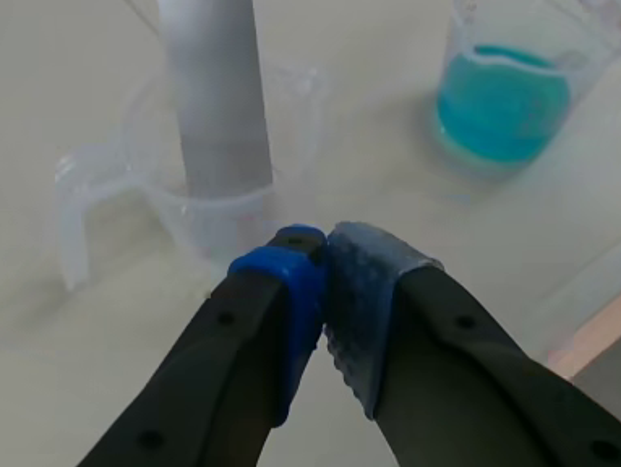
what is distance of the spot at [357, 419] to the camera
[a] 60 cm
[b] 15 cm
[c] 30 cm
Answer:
[c] 30 cm
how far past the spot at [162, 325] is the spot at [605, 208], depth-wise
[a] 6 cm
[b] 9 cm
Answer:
[a] 6 cm
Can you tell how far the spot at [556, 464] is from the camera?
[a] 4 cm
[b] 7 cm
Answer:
[b] 7 cm
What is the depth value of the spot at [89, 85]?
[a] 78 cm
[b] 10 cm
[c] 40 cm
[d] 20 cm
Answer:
[c] 40 cm
